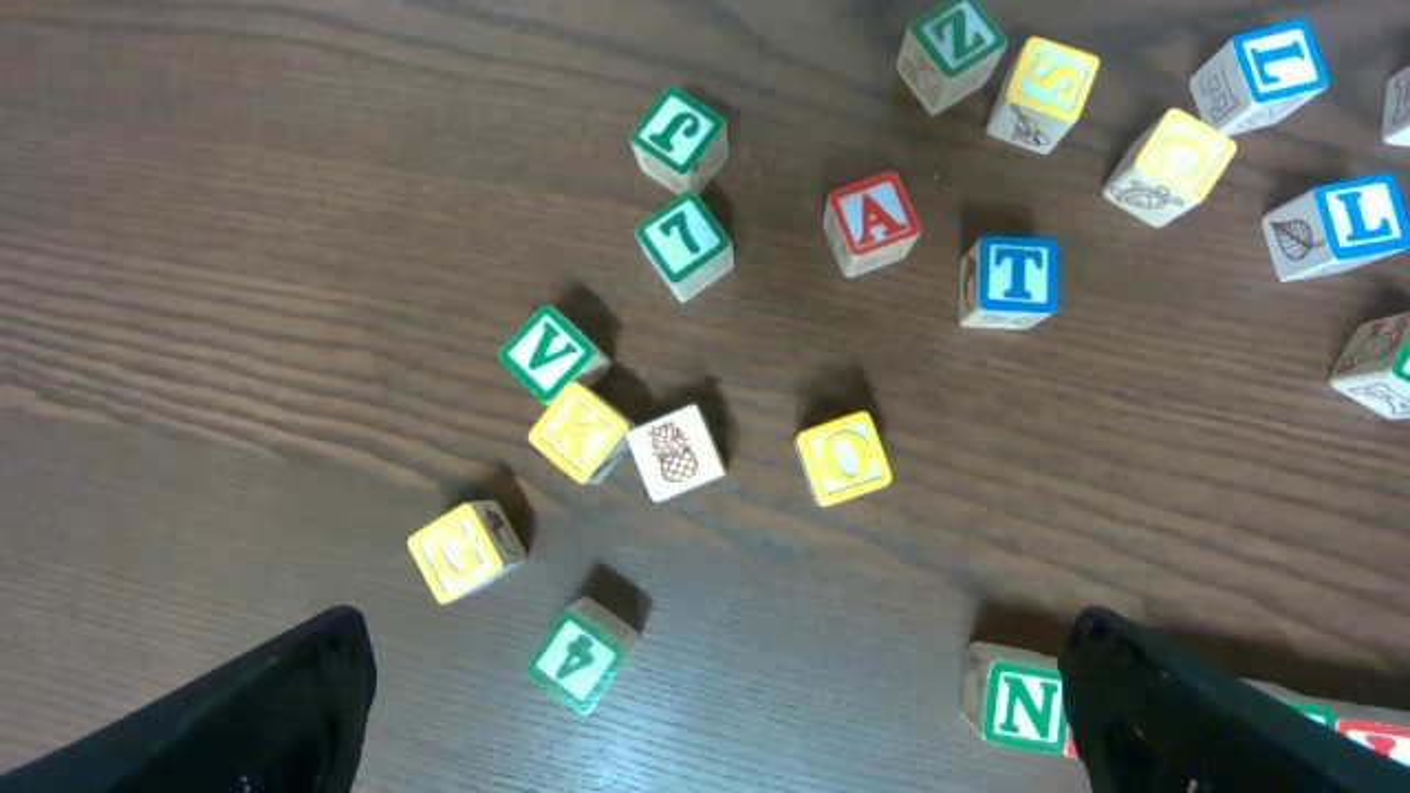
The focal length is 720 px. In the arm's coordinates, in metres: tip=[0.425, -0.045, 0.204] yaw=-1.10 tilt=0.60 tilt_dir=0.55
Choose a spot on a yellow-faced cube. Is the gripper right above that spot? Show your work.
Yellow-faced cube: pixel (840, 448)
Spot straight below the gripper: (732, 549)
Error right in the image ≈ 0.041 m
Error up in the image ≈ 0.041 m
Image right, in the arm's axes = (cos(yaw), sin(yaw)) = (cos(-1.10), sin(-1.10)) = (0.454, -0.891)
Image up, in the arm's axes = (-sin(yaw), cos(yaw)) = (0.891, 0.454)
Move = error right × image right + error up × image up = 0.041 × (0.454, -0.891) + 0.041 × (0.891, 0.454) = (0.055, -0.018) m
Target = tip + move = (0.425, -0.045) + (0.055, -0.018) = (0.480, -0.063) m
Length of the move = √(0.055² + (-0.018)²) = 0.058 m
Lined up (within 0.02 m)? 0.058 ≥ 0.02, so no
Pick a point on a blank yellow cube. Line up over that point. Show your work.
Blank yellow cube: pixel (468, 549)
Spot straight below the gripper: (732, 549)
Error right in the image ≈ -0.103 m
Error up in the image ≈ 0.000 m
Image right, in the arm's axes = (cos(yaw), sin(yaw)) = (cos(-1.10), sin(-1.10)) = (0.454, -0.891)
Image up, in the arm's axes = (-sin(yaw), cos(yaw)) = (0.891, 0.454)
Move = error right × image right + error up × image up = -0.103 × (0.454, -0.891) + 0.000 × (0.891, 0.454) = (-0.047, 0.092) m
Target = tip + move = (0.425, -0.045) + (-0.047, 0.092) = (0.378, 0.047) m
Length of the move = √((-0.047)² + 0.092²) = 0.103 m
Lined up already (within 0.02 m)? 0.103 ≥ 0.02, so no
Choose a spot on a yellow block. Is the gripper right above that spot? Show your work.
Yellow block: pixel (1054, 69)
Spot straight below the gripper: (732, 549)
Error right in the image ≈ 0.128 m
Error up in the image ≈ 0.194 m
Image right, in the arm's axes = (cos(yaw), sin(yaw)) = (cos(-1.10), sin(-1.10)) = (0.454, -0.891)
Image up, in the arm's axes = (-sin(yaw), cos(yaw)) = (0.891, 0.454)
Move = error right × image right + error up × image up = 0.128 × (0.454, -0.891) + 0.194 × (0.891, 0.454) = (0.231, -0.026) m
Target = tip + move = (0.425, -0.045) + (0.231, -0.026) = (0.656, -0.071) m
Length of the move = √(0.231² + (-0.026)²) = 0.232 m
Lined up (within 0.02 m)? 0.232 ≥ 0.02, so no
